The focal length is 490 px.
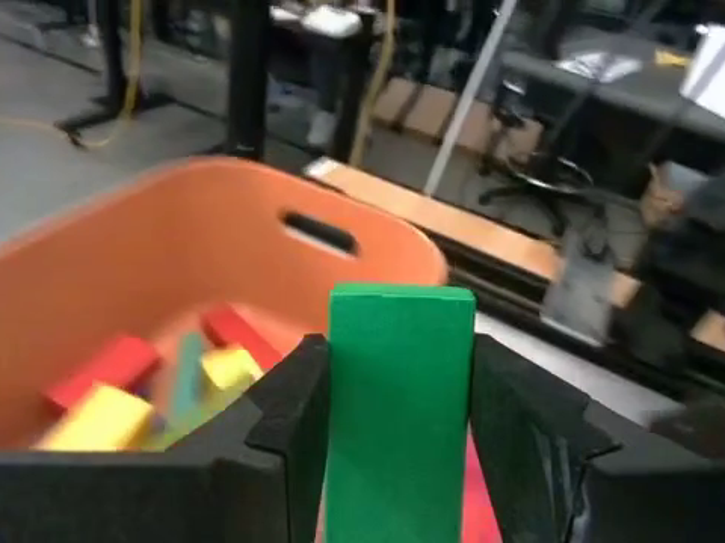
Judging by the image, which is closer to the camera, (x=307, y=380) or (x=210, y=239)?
(x=307, y=380)

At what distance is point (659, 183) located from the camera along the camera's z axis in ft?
8.715

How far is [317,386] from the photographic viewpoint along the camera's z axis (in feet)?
0.276

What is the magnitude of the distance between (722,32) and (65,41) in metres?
4.006

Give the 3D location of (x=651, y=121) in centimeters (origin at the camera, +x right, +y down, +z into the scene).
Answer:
(36.0, -18.7, 62.7)

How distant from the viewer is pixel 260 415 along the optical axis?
69mm

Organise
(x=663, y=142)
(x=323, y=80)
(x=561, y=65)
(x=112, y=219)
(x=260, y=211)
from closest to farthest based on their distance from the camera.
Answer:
1. (x=112, y=219)
2. (x=260, y=211)
3. (x=663, y=142)
4. (x=561, y=65)
5. (x=323, y=80)

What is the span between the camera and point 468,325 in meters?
0.099

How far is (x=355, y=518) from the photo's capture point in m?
0.105

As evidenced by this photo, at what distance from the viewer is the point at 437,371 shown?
0.328 feet

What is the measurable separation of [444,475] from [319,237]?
25.4 cm

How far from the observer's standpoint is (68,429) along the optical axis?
226 mm

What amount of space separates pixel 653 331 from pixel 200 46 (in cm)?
373.7

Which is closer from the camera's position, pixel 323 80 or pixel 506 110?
pixel 506 110

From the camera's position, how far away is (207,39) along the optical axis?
11.200 ft

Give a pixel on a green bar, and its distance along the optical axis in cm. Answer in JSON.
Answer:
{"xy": [401, 395], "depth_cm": 10.0}

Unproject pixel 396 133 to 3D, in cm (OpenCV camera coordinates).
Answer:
(21.4, -89.4, 319.5)

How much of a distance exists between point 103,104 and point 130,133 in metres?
0.381
